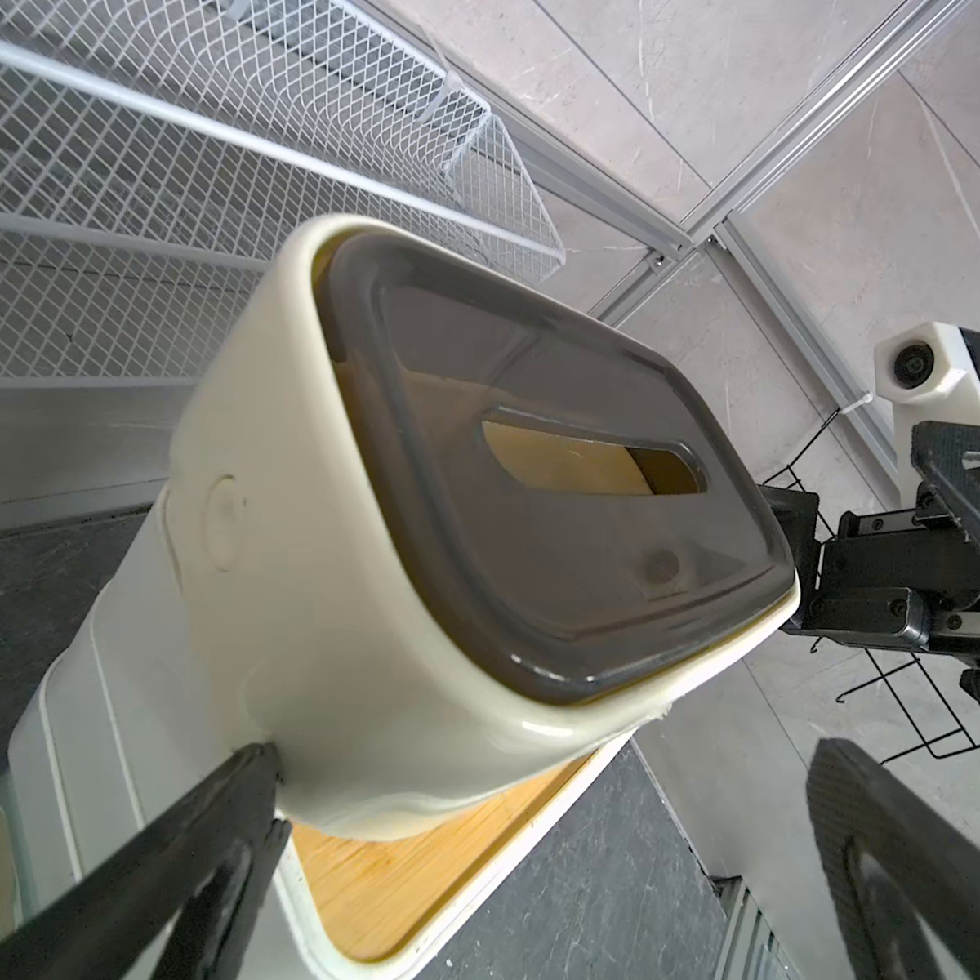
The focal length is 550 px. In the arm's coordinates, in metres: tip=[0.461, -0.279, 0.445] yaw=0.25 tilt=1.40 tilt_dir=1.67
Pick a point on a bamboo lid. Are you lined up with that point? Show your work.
Bamboo lid: pixel (412, 866)
Where the gripper would land if lowered straight down: (387, 863)
Offset right in the image ≈ 0.008 m
Offset up in the image ≈ 0.001 m
Image right, in the arm's axes = (cos(yaw), sin(yaw)) = (cos(0.25), sin(0.25)) = (0.969, 0.247)
Image up, in the arm's axes = (-sin(yaw), cos(yaw)) = (-0.247, 0.969)
Move = offset right × image right + offset up × image up = 0.008 × (0.969, 0.247) + 0.001 × (-0.247, 0.969) = (0.008, 0.003) m
Goal = tip + move = (0.461, -0.279) + (0.008, 0.003) = (0.469, -0.276) m
Distance to move = √(0.008² + 0.003²) = 0.009 m
Lined up (within 0.02 m)? 0.009 < 0.02, so yes
